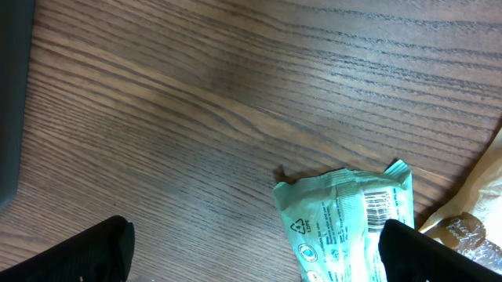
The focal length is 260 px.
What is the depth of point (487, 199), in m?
0.138
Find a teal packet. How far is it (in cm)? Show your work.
Location: (337, 206)
Opposite edges: (288, 236), (413, 217)
Size in pixels = sqrt((413 - 288)^2 + (236 - 217)^2) = 126 px
Actual size ≈ 7.3 cm
Depth = focal length * actual size / size in pixels = 260 * 7.3 / 126 = 15.1 cm
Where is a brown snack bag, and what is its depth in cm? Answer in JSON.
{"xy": [464, 224], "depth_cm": 14.2}
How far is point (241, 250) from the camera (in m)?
0.187
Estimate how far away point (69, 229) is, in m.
0.201
